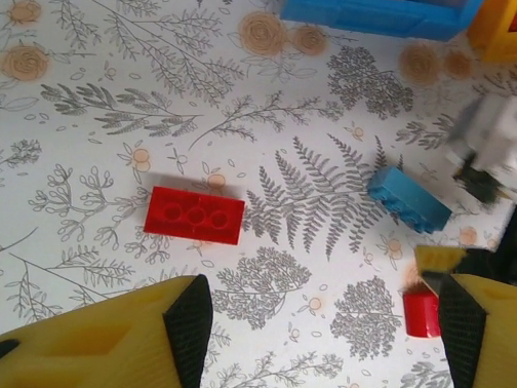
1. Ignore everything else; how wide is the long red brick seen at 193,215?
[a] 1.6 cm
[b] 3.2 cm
[b] 3.2 cm
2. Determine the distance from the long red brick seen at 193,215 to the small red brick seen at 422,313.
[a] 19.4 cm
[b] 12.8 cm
[a] 19.4 cm
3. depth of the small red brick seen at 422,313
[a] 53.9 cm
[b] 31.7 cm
[b] 31.7 cm
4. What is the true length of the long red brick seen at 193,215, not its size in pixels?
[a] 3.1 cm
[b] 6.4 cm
[b] 6.4 cm
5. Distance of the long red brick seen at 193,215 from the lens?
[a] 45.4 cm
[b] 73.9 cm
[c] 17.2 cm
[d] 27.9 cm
[d] 27.9 cm
